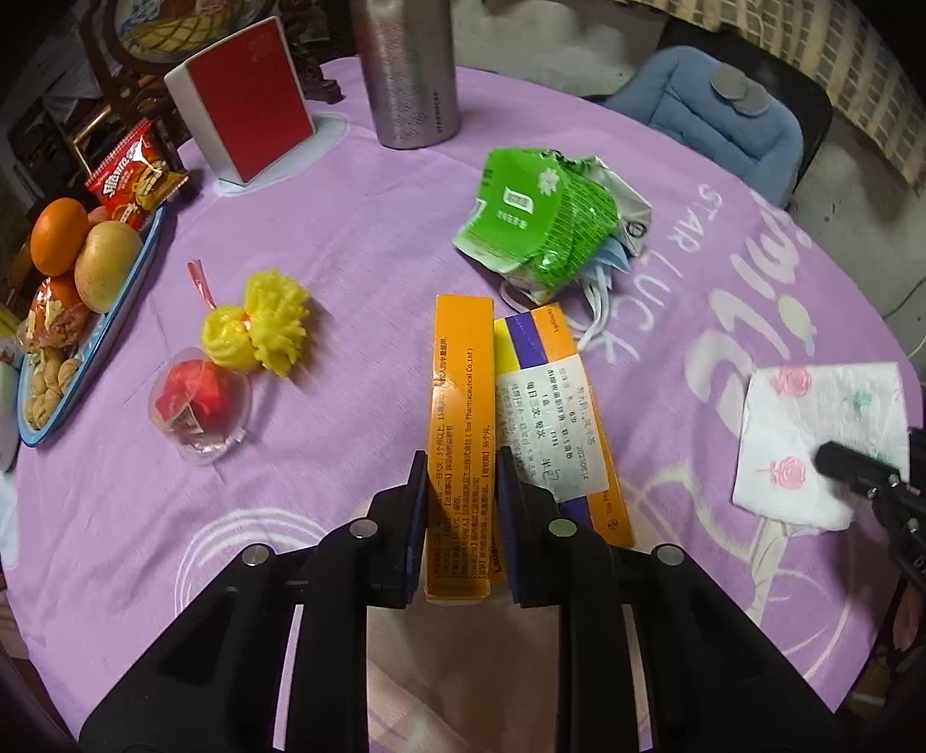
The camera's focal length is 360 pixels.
- teleop here, will the orange medicine box at pixel (x=461, y=438) fit between the pads at 35 millimetres open? Answer in JSON.
- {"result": true}
- camera to the orange medicine box at pixel (x=461, y=438) distance pls
Give it in mm. Answer in JSON.
- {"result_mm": 111}
